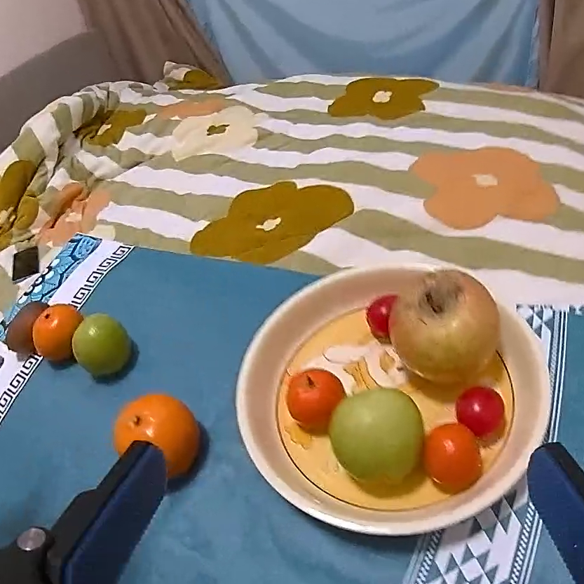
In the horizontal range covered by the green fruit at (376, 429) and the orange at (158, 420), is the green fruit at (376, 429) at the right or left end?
right

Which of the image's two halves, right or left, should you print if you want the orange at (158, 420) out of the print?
right

